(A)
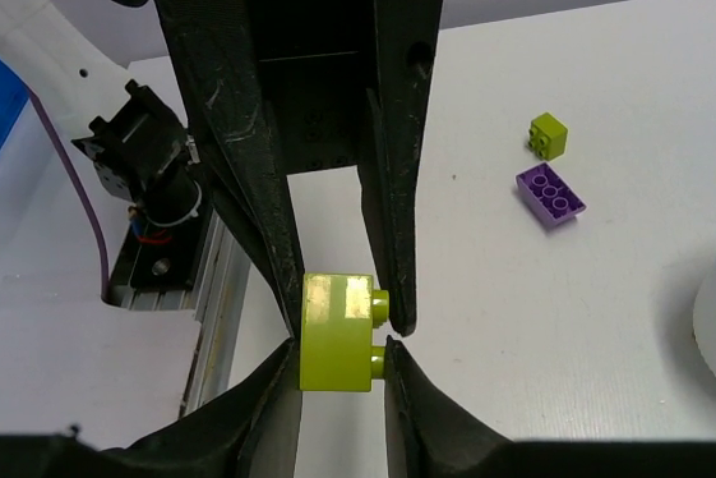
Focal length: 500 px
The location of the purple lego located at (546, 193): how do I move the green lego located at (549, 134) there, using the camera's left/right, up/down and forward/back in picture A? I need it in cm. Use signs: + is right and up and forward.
[-0.7, -5.8, -1.1]

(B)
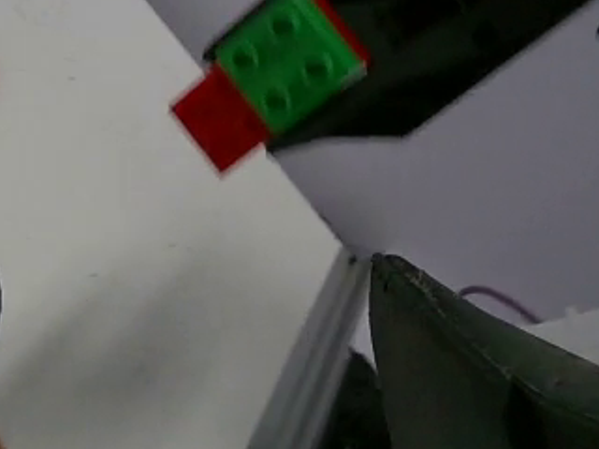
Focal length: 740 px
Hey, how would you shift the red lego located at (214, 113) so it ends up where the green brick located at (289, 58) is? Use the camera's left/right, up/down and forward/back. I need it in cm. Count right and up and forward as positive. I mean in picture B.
[2.3, 1.4, -2.6]

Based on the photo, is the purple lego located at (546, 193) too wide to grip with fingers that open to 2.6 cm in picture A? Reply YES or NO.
YES

